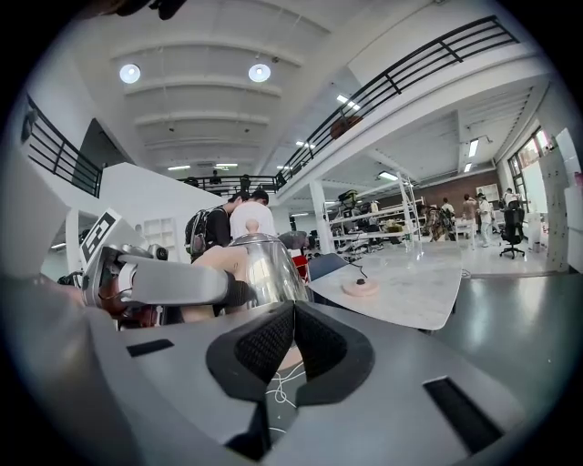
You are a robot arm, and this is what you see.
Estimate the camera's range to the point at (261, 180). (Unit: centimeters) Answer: About 568.3 centimeters.
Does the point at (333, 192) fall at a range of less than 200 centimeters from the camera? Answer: No.
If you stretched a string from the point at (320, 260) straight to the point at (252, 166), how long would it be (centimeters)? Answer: About 785.2 centimeters.
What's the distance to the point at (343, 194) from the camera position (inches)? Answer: About 114.2 inches.
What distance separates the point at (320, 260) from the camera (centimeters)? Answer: About 103.6 centimeters.
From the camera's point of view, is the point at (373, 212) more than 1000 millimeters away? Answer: Yes.
